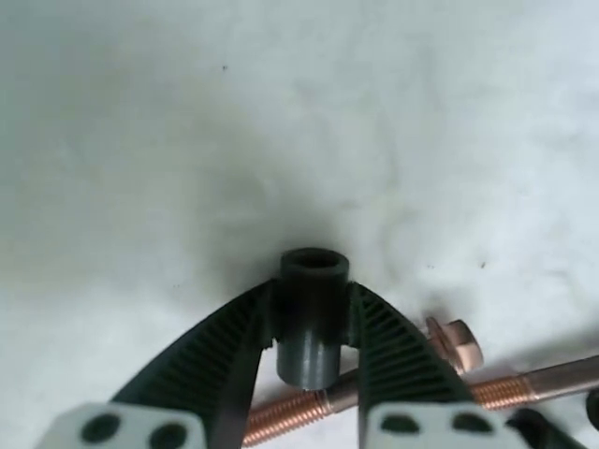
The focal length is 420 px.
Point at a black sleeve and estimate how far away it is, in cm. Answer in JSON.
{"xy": [313, 324], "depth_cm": 12.0}
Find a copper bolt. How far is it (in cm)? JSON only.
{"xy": [285, 416], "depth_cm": 14.9}
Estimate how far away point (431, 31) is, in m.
0.121
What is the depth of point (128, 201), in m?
0.131
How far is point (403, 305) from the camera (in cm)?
15.2
